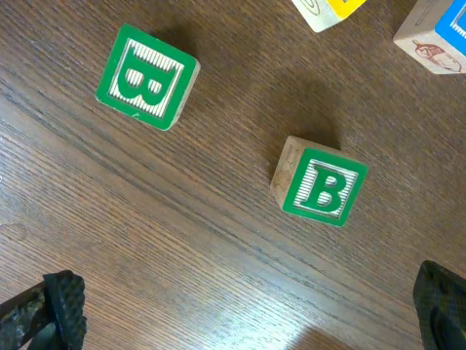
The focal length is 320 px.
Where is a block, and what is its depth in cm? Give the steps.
Position in the image: (151, 71)
Edge pixels: (108, 61), (186, 97)
Apparent size = √((186 - 108)² + (97 - 61)²) = 86 px
Actual size ≈ 3.1 cm
Distance from the camera = focal length · actual size / apparent size = 320 · 3.1 / 86 = 11.5 cm
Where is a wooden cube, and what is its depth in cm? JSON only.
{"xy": [324, 13], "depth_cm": 12.6}
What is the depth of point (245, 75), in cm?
14.9
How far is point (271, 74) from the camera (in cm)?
15.0
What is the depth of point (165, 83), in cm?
11.9
